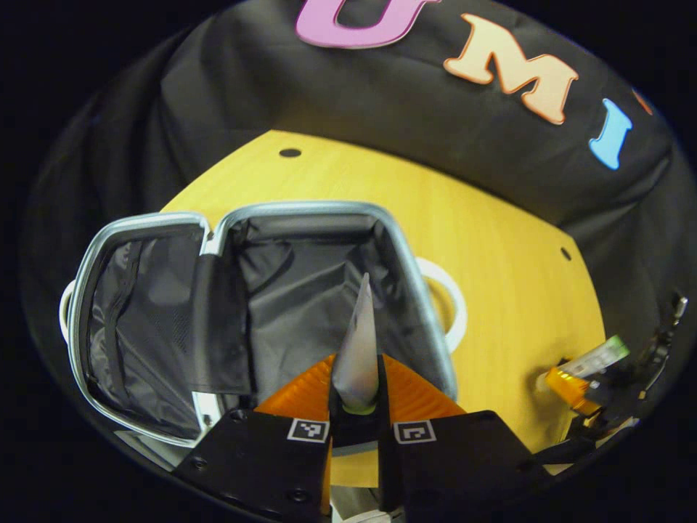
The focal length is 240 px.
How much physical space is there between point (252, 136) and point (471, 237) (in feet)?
2.289

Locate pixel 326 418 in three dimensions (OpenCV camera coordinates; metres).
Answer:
(-0.010, 0.067, 0.068)

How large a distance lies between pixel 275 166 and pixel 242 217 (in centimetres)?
26.2

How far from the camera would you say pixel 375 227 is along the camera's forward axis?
32.2cm

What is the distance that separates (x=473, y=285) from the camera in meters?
0.353

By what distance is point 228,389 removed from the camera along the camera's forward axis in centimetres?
15.4

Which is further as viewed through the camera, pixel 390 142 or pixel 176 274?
pixel 390 142

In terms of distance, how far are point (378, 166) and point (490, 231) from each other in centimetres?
31.8

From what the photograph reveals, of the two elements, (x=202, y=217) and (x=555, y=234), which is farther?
(x=555, y=234)

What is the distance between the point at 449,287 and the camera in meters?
0.275

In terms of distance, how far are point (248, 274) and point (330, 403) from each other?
234mm

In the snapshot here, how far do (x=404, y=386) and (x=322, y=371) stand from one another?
0.150ft

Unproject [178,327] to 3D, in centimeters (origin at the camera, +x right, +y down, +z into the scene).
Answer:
(-17.5, 7.4, 18.3)

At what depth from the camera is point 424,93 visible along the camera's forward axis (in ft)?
1.165

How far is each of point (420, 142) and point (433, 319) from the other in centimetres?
48.6

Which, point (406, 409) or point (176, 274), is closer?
point (406, 409)

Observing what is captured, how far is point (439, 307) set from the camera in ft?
1.027

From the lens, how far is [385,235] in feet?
1.007

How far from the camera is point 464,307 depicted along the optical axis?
0.852ft

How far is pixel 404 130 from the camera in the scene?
0.463 m

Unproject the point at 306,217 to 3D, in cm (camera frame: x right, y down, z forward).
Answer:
(-5.6, -6.5, 29.3)

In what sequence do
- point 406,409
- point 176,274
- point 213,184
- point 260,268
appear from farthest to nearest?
1. point 213,184
2. point 260,268
3. point 176,274
4. point 406,409

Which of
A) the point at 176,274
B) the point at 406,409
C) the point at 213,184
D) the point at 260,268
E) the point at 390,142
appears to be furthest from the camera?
the point at 390,142
